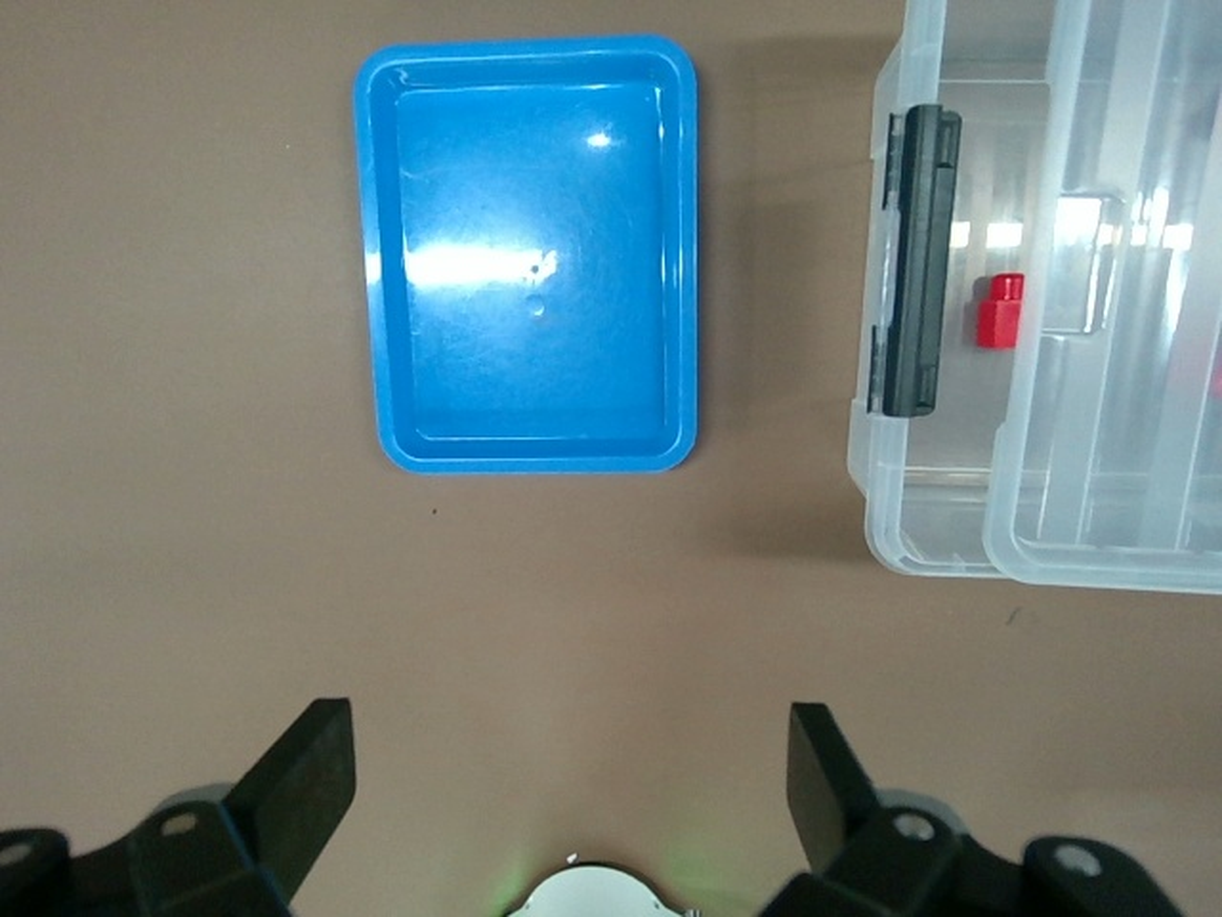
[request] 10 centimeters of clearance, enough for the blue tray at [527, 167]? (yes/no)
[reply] No.
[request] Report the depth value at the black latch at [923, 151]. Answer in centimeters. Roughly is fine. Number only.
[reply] 42
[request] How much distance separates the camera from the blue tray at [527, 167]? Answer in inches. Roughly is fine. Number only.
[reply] 23
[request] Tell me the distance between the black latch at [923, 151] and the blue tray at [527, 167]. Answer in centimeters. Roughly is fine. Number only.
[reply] 31
